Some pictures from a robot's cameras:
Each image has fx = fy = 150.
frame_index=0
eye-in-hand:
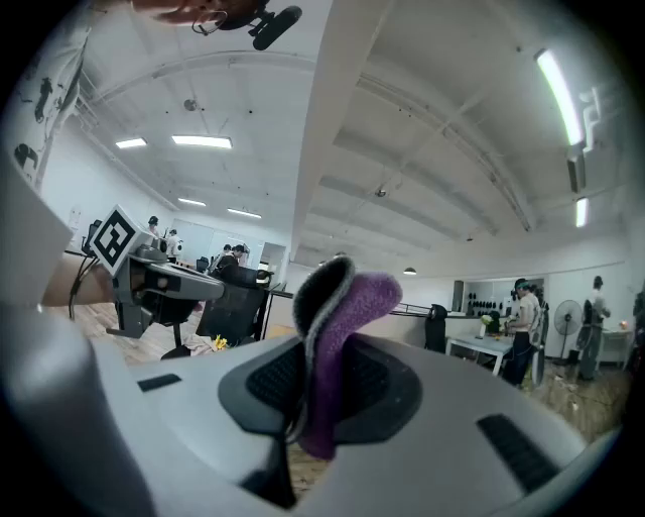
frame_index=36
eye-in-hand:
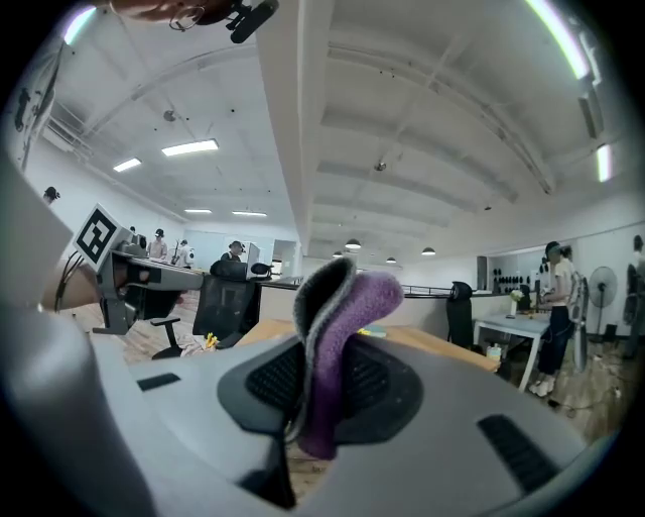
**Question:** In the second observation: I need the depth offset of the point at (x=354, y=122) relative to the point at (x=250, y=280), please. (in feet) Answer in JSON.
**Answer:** {"estimate_ft": 2.8}

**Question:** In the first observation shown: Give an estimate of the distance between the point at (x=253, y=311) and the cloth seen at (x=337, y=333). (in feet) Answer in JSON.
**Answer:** {"estimate_ft": 4.2}

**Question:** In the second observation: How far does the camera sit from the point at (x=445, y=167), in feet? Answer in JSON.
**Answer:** {"estimate_ft": 8.2}

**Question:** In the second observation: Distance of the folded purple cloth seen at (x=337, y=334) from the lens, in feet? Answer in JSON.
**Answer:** {"estimate_ft": 0.3}

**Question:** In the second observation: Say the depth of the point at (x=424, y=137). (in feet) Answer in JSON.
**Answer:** {"estimate_ft": 6.5}

